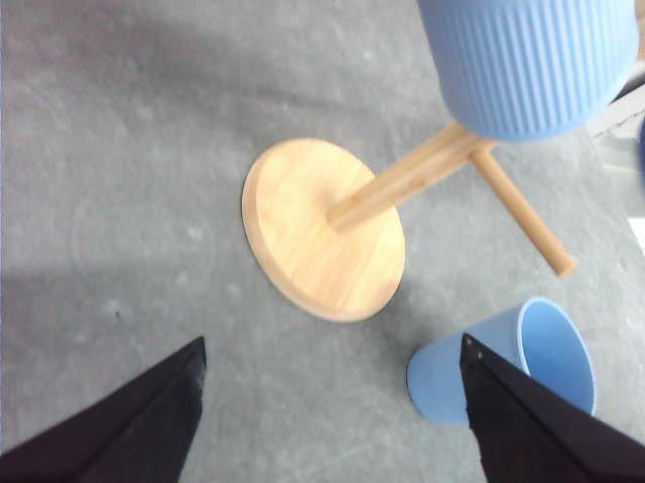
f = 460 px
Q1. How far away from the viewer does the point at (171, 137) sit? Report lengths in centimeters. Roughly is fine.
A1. 31

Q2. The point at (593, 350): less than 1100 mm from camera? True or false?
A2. true

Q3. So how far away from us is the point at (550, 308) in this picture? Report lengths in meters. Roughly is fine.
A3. 0.32

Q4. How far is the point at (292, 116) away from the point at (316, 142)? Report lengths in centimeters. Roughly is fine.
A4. 4

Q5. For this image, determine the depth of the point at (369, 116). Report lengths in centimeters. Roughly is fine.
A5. 46

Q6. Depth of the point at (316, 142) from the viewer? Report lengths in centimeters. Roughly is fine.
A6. 38

